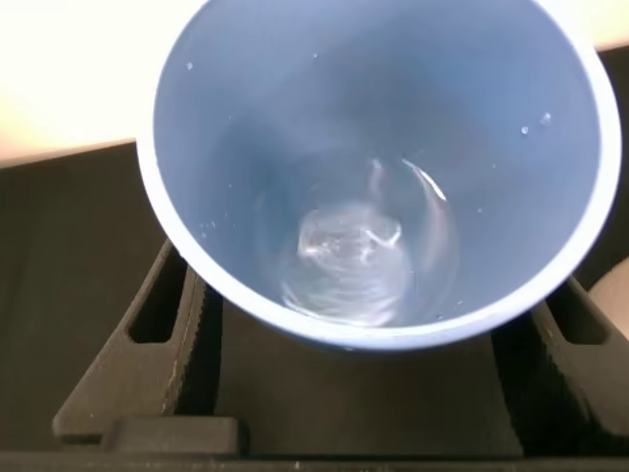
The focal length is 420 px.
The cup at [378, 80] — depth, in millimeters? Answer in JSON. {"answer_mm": 120}
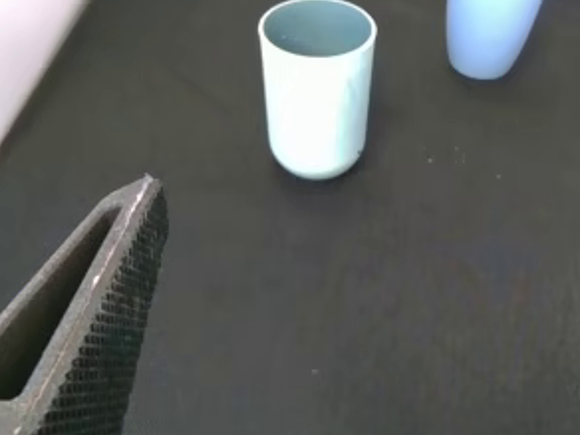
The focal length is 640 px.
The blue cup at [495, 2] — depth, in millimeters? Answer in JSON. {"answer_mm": 459}
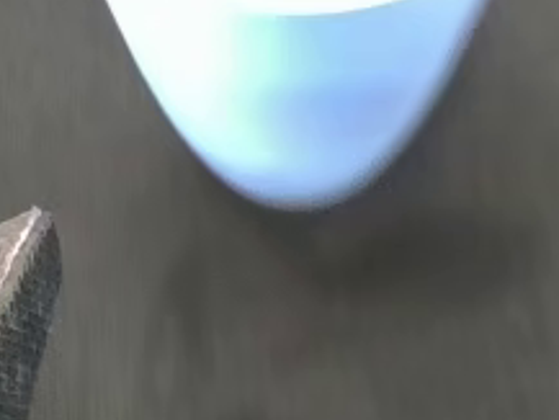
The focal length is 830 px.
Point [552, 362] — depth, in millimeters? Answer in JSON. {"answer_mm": 196}
